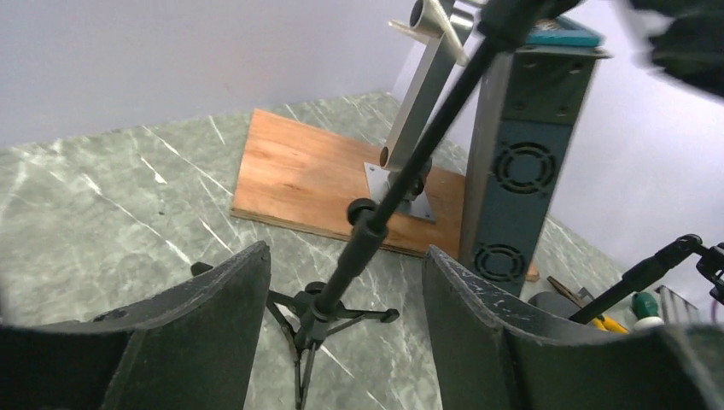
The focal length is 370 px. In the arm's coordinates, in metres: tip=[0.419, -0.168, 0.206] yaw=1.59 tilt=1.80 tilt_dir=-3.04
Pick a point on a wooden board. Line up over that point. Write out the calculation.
Wooden board: at (302, 179)
Spot straight below the gripper: below the picture
Gap right in the picture: about -0.012 m
Gap up in the picture: about 0.286 m
Picture right, in the arm's axes = (cos(yaw), sin(yaw)) = (cos(1.59), sin(1.59)) = (-0.019, 1.000)
Picture up, in the arm's axes = (-sin(yaw), cos(yaw)) = (-1.000, -0.019)
Move = gap right * picture right + gap up * picture up = -0.012 * (-0.019, 1.000) + 0.286 * (-1.000, -0.019) = (-0.286, -0.017) m
Goal = tip + move = (0.419, -0.168) + (-0.286, -0.017) = (0.133, -0.185) m
Length of the move = sqrt((-0.286)^2 + (-0.017)^2) = 0.287 m
Already lined up (within 0.02 m)? 0.287 >= 0.02, so no
